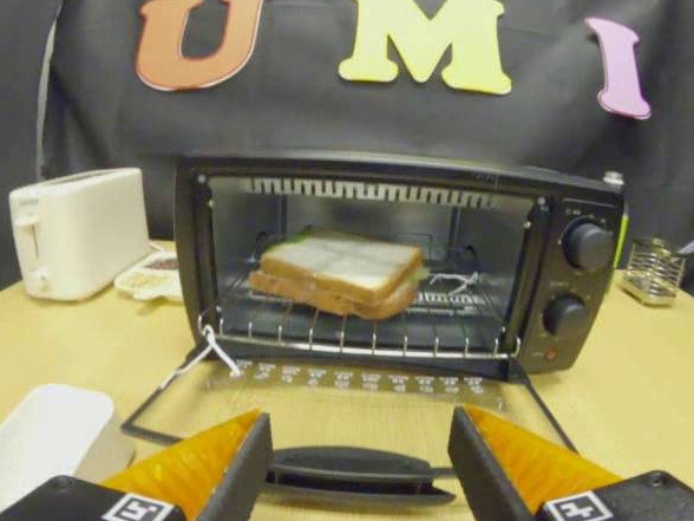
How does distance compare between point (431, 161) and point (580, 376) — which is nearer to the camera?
point (431, 161)

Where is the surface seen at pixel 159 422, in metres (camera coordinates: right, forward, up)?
(-0.130, 0.222, -0.126)

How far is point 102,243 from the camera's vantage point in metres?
0.43

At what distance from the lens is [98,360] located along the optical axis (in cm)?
28.7

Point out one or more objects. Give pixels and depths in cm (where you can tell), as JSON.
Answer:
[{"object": "wire holder", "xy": [652, 271]}, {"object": "glass door", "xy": [351, 401]}, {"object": "sandwich", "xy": [339, 273]}, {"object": "toaster oven", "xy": [581, 279], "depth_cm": 24.1}, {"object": "door handle", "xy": [357, 466]}, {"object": "white tray", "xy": [34, 444]}]

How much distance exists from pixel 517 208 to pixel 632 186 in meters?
0.69

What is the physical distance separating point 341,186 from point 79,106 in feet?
2.59

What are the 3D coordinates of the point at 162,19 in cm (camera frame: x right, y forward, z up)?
(-40.6, 60.8, 60.6)

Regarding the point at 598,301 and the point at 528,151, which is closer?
the point at 598,301

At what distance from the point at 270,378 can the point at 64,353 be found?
210 millimetres

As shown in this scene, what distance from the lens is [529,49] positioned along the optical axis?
0.63m

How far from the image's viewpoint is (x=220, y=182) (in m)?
0.26

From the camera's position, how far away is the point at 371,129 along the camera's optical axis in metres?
0.67

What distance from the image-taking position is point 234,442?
0.12 meters

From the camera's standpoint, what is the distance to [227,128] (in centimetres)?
66.3

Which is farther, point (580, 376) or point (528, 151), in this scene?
point (528, 151)

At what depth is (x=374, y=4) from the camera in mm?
621

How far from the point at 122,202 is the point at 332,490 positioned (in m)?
0.49
